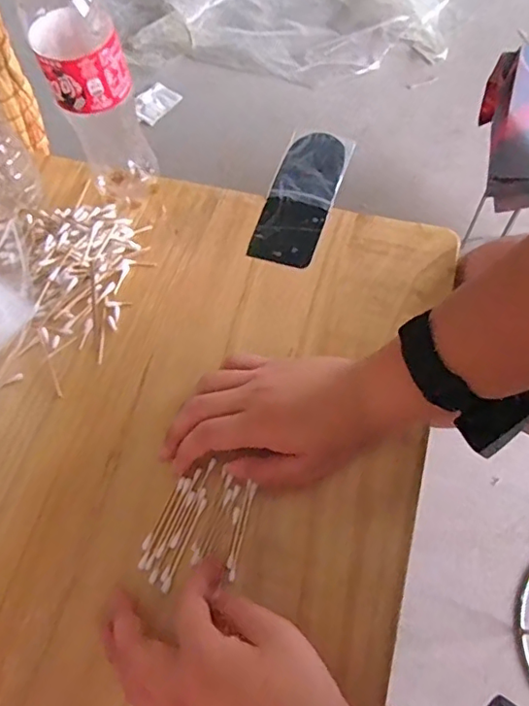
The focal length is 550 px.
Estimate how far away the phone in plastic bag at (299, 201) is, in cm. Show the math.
Edges: (326, 132), (274, 263)
Actual size ≈ 13.9 cm
Apparent size = √((326 - 274)² + (263 - 132)²) = 141 px
Distance = focal length · actual size / apparent size = 550 · 13.9 / 141 = 54.2 cm
